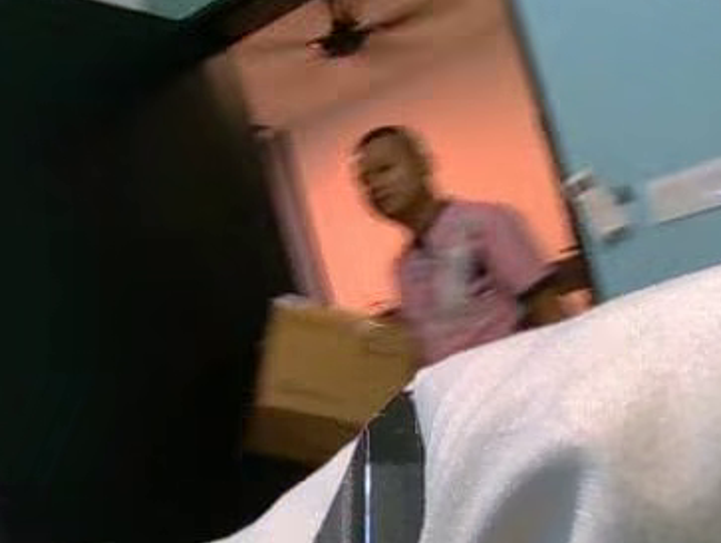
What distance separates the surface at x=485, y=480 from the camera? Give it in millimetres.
approx. 67 millimetres

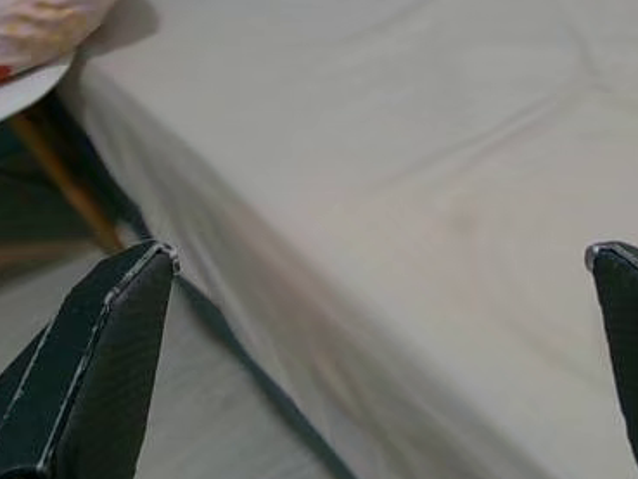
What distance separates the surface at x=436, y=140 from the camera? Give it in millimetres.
approx. 733 millimetres

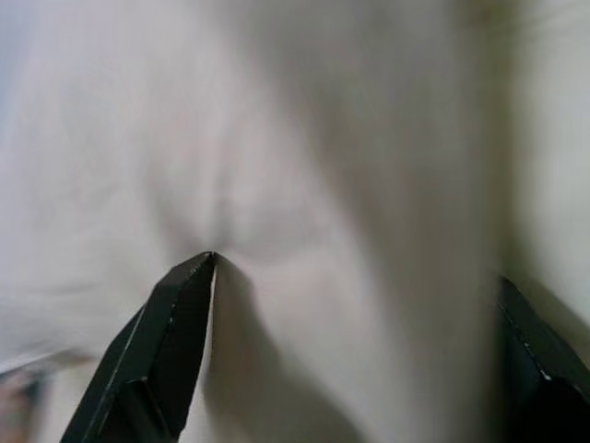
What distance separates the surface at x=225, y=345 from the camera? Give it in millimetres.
approx. 102 millimetres

